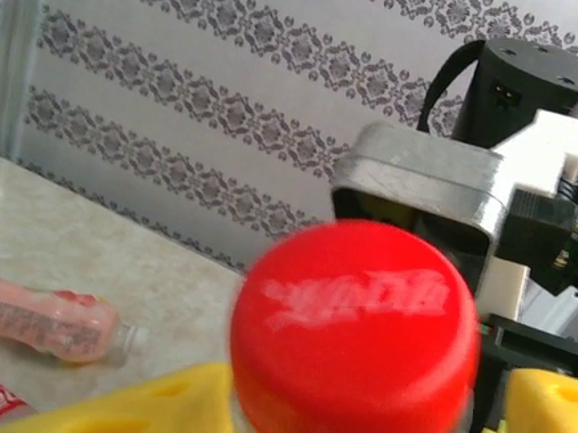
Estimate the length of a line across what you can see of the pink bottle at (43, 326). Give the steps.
Physical size ≈ 5.9 cm
Endpoints: (38, 351), (52, 291)
Apparent size = √((52 - 38)² + (351 - 291)²) = 62 px
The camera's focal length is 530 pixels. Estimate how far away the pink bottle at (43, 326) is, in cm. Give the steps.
Depth = focal length × physical size / apparent size = 530 × 5.9 / 62 = 50.4 cm
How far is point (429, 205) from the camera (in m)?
0.125
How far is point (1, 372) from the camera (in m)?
0.506
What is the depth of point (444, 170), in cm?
12.6
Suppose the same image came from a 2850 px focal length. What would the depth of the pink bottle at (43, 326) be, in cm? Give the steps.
Depth = focal length × physical size / apparent size = 2850 × 5.9 / 62 = 271.2 cm
